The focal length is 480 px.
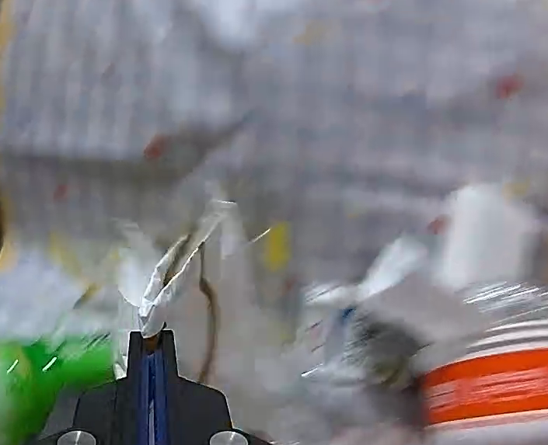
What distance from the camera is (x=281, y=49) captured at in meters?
0.361

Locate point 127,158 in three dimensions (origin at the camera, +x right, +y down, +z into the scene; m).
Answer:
(-0.129, -0.058, 0.412)

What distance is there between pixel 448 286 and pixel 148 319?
242 millimetres

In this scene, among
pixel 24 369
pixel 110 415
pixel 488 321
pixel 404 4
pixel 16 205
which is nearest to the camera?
pixel 110 415

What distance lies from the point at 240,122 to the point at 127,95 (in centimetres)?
11.1

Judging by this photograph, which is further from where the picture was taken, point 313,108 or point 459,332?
point 313,108

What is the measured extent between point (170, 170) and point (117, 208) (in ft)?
0.239

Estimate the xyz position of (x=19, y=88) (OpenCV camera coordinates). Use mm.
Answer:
(-253, -140, 425)

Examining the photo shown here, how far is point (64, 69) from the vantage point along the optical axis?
1.359ft

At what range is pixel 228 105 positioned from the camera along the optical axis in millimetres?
377

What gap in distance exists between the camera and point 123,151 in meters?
0.411

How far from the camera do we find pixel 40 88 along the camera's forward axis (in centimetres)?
42.1

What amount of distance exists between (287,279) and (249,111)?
0.467 feet

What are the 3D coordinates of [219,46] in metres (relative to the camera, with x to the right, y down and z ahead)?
(-0.040, -0.144, 0.374)

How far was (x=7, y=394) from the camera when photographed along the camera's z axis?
0.727 feet

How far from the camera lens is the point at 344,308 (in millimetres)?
371

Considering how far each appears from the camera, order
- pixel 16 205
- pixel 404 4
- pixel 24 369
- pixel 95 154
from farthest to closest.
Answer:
pixel 16 205 → pixel 95 154 → pixel 404 4 → pixel 24 369

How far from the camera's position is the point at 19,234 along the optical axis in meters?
0.480

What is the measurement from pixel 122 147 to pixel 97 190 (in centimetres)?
5.4

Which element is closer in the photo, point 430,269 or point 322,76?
point 430,269

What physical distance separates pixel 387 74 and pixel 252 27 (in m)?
0.114

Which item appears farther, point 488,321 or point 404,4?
point 404,4

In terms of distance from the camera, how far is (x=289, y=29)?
36.0 centimetres
